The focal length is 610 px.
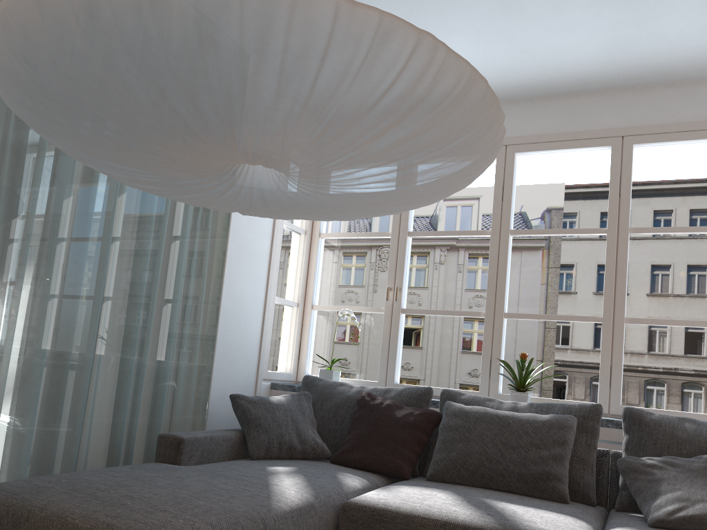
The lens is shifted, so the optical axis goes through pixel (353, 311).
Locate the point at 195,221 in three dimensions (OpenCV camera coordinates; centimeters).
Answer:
(-87, -49, 334)

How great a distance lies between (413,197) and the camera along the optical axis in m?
1.91

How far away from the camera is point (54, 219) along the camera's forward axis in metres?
2.56

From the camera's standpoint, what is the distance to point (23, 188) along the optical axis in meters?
2.43

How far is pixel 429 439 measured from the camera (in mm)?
3318

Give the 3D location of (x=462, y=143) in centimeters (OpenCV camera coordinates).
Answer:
(28, -44, 159)

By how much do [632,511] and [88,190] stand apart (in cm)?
279

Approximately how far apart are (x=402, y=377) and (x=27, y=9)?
62658mm

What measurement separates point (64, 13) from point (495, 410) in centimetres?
248

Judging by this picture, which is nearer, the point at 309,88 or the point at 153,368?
the point at 309,88

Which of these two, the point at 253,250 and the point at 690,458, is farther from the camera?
the point at 253,250

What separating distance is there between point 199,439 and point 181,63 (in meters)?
2.02

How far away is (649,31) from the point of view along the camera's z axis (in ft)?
10.2

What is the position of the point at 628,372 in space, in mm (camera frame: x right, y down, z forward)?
(24062, 5373, 53395)

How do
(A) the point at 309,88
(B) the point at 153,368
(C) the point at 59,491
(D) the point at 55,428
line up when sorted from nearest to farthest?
(A) the point at 309,88, (C) the point at 59,491, (D) the point at 55,428, (B) the point at 153,368

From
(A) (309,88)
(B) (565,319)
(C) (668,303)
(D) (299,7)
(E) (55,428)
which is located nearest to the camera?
(D) (299,7)

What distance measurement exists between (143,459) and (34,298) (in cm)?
101

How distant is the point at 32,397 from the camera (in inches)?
98.2

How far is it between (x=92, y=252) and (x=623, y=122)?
3.06 meters

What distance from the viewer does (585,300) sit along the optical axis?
2218 inches

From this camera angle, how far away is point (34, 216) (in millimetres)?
2472

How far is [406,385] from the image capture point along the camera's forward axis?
13.2 ft

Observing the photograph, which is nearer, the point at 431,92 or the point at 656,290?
the point at 431,92
